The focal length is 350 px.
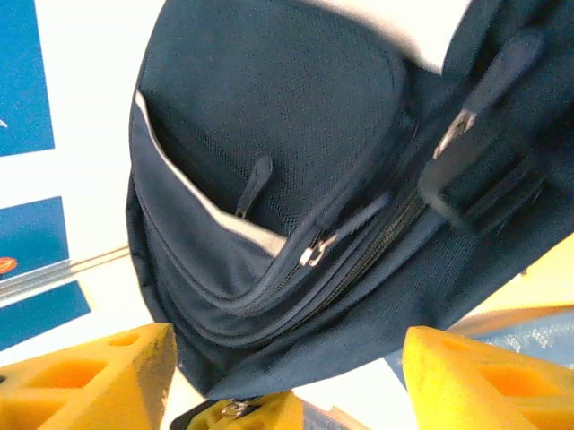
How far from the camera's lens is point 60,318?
0.817 m

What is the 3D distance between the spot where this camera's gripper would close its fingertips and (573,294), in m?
0.193

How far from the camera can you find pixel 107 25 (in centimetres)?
50.0

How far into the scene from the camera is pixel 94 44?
51.0 centimetres

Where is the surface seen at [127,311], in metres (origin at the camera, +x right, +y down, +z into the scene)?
(-0.396, 0.243, 0.882)

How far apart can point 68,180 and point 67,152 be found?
0.241ft

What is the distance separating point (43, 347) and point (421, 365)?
0.927 metres

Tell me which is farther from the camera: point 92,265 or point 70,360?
point 92,265

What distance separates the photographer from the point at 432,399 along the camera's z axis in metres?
0.077

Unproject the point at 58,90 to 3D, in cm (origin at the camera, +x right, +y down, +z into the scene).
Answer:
(-34.5, -19.1, 53.2)

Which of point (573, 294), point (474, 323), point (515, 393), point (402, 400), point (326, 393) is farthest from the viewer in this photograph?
point (326, 393)

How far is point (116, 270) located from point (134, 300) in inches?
3.89

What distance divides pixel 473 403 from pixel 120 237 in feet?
3.226

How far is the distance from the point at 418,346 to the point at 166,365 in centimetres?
6.3

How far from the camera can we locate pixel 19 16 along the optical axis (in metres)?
0.434

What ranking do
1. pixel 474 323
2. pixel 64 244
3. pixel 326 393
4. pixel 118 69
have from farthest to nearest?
pixel 64 244 → pixel 118 69 → pixel 326 393 → pixel 474 323

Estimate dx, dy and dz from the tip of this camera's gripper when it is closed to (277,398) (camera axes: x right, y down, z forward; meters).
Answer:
(-0.006, 0.070, 0.104)

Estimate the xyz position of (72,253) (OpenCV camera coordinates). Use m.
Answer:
(-0.523, 0.096, 0.859)

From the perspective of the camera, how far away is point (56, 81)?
519mm

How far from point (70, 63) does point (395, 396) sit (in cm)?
60.6

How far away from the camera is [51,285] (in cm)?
85.1

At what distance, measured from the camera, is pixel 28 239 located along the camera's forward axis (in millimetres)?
735

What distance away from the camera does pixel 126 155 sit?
0.715 m

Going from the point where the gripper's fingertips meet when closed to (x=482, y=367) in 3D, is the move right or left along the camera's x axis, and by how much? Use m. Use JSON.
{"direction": "right", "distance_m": 0.038}

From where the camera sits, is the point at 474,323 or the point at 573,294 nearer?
the point at 573,294

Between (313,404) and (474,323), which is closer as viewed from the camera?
(474,323)

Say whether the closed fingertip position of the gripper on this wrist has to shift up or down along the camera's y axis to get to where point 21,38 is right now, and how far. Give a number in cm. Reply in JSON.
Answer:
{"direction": "up", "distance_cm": 26.2}
